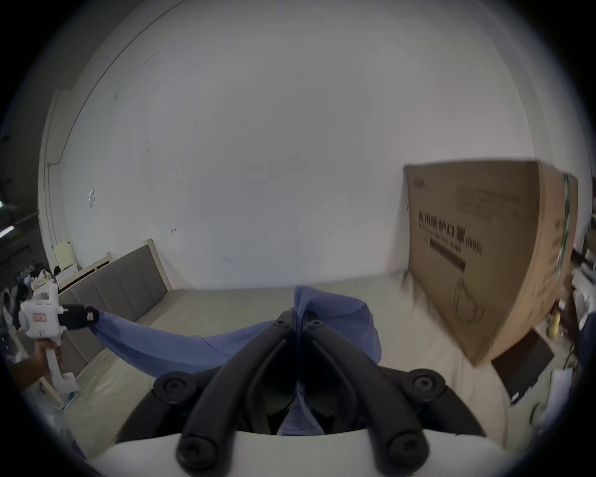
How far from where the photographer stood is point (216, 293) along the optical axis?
2.967 feet

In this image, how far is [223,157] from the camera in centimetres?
72.2

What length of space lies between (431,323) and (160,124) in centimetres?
157.8

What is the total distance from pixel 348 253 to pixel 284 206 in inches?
14.43

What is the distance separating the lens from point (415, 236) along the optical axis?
665 millimetres

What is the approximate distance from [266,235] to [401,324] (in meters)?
0.667

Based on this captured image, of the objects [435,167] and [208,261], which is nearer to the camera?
[435,167]

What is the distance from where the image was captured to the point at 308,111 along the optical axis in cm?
61.2

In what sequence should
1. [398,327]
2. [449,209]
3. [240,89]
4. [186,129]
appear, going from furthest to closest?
[186,129] → [240,89] → [398,327] → [449,209]

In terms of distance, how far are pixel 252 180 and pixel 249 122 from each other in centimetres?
27.3

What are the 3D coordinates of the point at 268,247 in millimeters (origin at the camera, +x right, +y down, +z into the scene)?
(-142, 42, 839)

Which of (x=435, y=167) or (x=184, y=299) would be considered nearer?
(x=435, y=167)

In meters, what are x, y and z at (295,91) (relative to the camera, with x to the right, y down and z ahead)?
(-0.010, -0.631, 0.584)

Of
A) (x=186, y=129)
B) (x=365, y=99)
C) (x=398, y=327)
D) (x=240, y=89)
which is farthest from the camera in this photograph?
(x=186, y=129)

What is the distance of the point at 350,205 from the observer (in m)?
0.727

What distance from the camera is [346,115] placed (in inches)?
23.49

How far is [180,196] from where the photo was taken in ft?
2.666

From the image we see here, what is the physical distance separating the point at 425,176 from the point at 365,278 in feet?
1.688

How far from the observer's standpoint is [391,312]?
20.95 inches

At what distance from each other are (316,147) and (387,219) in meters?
0.437

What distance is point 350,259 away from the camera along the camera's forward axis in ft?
2.642

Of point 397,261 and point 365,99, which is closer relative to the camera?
point 365,99

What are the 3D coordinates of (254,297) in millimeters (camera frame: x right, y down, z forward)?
(-210, 282, 811)
